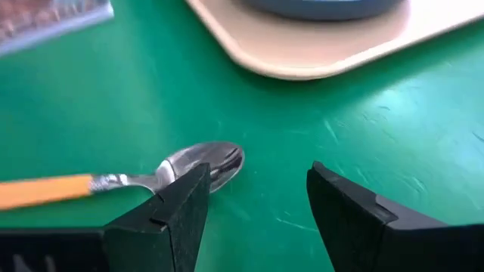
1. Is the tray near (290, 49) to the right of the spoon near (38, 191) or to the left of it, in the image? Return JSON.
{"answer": "right"}
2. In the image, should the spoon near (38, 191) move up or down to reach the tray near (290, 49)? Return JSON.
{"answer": "up"}
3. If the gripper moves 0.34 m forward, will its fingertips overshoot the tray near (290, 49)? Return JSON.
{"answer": true}
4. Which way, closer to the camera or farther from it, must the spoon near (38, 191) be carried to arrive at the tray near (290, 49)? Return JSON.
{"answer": "farther"}
